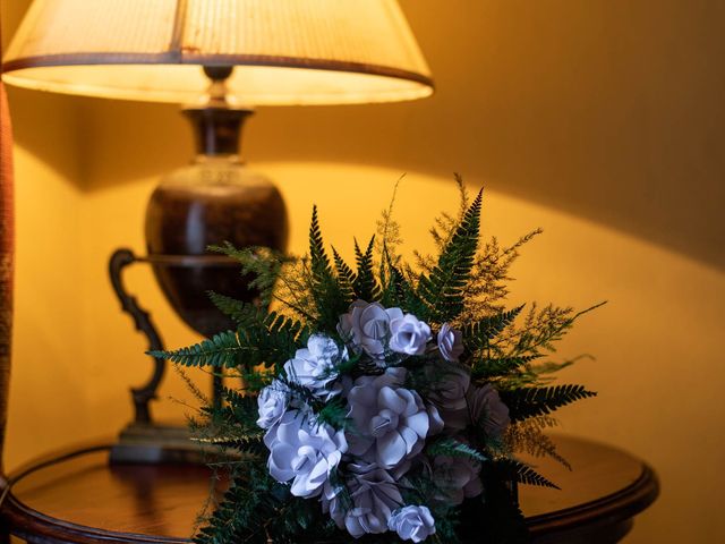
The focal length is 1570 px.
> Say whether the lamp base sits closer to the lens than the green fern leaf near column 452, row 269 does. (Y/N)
N
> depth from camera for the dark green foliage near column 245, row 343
About 131 centimetres from the camera.
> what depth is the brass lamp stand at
Somewhere near 167 centimetres.
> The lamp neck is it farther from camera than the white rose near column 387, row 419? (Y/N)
Y
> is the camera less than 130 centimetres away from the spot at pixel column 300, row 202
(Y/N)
N
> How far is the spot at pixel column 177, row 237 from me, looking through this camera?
167 centimetres.
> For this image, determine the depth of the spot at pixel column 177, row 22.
Depth: 150 centimetres.
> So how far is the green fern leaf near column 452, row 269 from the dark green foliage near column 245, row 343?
I get 18 centimetres.
